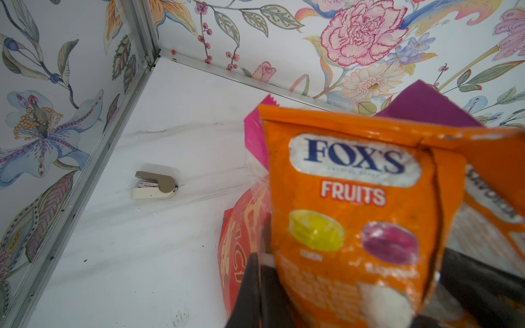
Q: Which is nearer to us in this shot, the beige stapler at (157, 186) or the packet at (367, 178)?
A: packet
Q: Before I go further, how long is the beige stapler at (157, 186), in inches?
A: 2.3
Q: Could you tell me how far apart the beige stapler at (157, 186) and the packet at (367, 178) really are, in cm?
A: 31.1
